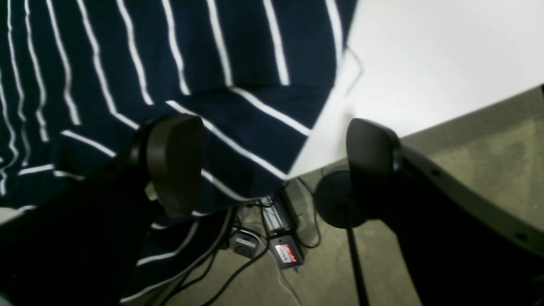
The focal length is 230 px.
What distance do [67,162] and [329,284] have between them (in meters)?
0.98

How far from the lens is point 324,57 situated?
0.12 m

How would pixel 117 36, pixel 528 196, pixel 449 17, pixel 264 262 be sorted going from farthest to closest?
1. pixel 264 262
2. pixel 528 196
3. pixel 117 36
4. pixel 449 17

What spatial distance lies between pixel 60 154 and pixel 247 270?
0.97m

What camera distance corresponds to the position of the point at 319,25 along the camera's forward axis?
118 millimetres

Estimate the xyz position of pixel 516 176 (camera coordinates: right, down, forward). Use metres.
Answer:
(0.737, 0.070, 0.691)

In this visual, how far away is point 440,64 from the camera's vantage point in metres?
0.11

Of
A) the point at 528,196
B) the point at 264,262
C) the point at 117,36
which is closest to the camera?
the point at 117,36

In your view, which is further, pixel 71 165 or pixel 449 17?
pixel 71 165

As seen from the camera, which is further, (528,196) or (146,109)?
(528,196)

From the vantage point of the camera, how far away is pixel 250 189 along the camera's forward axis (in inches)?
5.56

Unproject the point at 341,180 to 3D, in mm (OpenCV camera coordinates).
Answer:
(238, 95, 807)

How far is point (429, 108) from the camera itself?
0.11 meters

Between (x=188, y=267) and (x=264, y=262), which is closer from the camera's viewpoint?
(x=188, y=267)

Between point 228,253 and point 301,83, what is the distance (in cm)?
101.4

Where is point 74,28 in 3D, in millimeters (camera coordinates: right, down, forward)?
(-130, -82, 151)

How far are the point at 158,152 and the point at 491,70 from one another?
142 millimetres

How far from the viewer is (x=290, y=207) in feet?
2.81

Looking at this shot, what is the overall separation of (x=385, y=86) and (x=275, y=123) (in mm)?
59

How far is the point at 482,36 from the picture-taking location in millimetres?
103

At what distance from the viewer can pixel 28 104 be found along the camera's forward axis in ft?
0.57

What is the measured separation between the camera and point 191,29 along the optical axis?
5.17 inches

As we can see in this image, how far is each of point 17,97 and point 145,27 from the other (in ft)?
0.42
